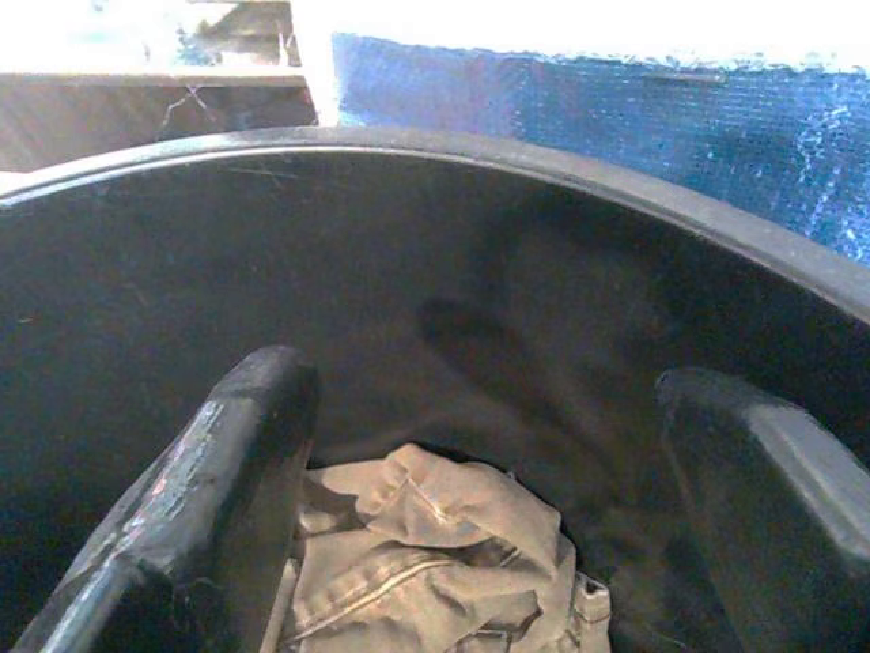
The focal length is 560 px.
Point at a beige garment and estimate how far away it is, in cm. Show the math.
Location: (430, 554)
Opposite edges: (303, 548), (572, 548)
Span in the image = 572 - 303 = 269 px
Real span: about 11.1 cm
Distance = focal length * real span / span in the image = 560 * 11.1 / 269 = 23.1 cm
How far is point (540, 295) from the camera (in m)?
0.155
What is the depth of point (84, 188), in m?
0.152
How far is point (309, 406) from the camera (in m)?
0.092
